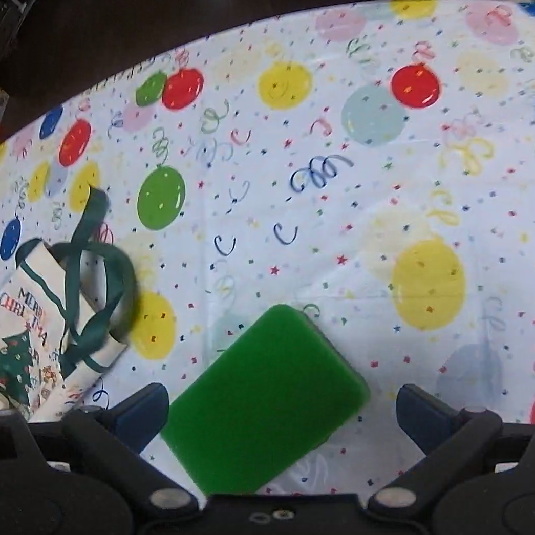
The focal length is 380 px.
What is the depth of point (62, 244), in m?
0.261
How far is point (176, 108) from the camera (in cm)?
28.1
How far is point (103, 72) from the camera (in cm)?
143.6
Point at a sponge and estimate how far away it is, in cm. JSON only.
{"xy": [280, 390], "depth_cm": 19.1}
